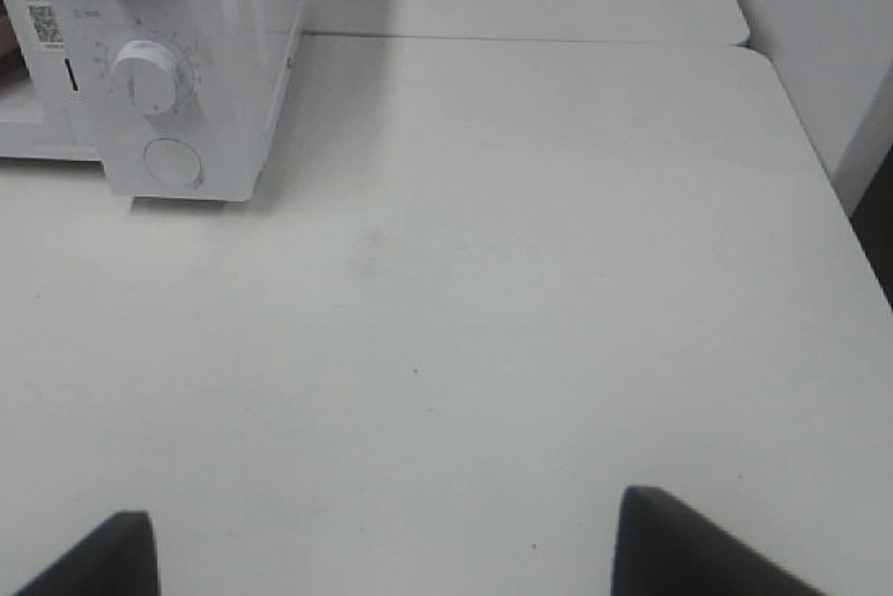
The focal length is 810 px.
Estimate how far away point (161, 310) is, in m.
0.474
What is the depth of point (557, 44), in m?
0.666
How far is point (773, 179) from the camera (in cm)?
55.4
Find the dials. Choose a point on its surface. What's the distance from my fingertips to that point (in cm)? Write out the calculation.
Where the fingertips would meet: at (375, 555), depth ≈ 12.0 cm
Dials: at (148, 75), depth ≈ 43.5 cm
Forward = object depth - fingertip depth = 43.5 - 12.0 = 31.5 cm
Right of the fingertips ≈ -12.0 cm
Down from the fingertips ≈ -17.5 cm
Straight-line distance = sqrt(forward^2 + right^2 + down^2) = sqrt(31.5^2 + (-12.0)^2 + (-17.5)^2) = 38.0 cm
